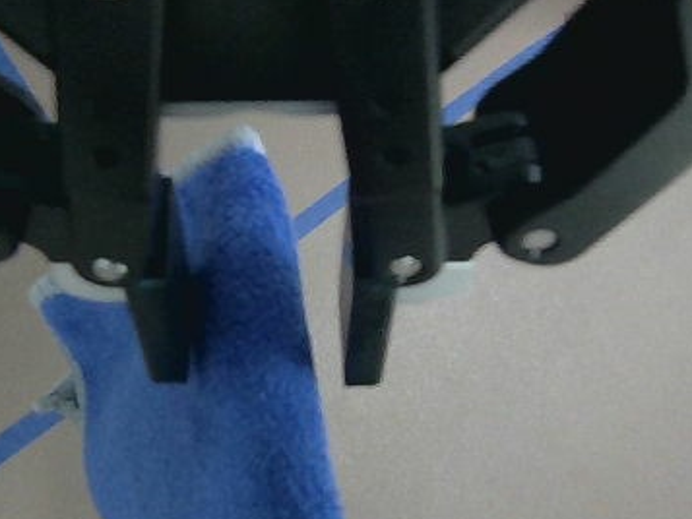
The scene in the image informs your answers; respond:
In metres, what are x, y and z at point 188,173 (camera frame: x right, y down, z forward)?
(-0.029, -0.016, 0.165)

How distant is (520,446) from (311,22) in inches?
16.04

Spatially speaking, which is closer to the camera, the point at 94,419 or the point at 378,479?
the point at 94,419

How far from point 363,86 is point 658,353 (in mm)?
481

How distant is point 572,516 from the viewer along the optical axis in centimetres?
48.3

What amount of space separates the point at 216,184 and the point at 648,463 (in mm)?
424

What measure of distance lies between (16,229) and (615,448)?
0.446m

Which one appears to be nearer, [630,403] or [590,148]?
[590,148]

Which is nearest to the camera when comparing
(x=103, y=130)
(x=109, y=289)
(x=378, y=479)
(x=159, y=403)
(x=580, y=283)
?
(x=103, y=130)

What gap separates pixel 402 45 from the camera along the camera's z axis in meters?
0.092

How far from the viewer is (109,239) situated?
11.7 centimetres

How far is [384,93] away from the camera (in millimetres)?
98

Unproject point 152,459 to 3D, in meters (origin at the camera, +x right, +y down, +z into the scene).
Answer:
(-0.037, 0.038, 0.171)

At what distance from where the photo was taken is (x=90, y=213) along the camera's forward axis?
0.112m

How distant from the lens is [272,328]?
0.146 m

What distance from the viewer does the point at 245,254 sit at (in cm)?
15.1

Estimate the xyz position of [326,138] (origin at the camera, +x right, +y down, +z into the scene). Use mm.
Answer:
(-10, -61, 447)

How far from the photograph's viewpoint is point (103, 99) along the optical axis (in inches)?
3.78

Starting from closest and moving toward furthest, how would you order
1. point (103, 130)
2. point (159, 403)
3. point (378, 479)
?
1. point (103, 130)
2. point (159, 403)
3. point (378, 479)

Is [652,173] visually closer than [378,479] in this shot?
Yes

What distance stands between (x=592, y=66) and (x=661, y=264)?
468 millimetres

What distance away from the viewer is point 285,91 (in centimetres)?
10.4

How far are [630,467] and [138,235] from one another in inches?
17.69
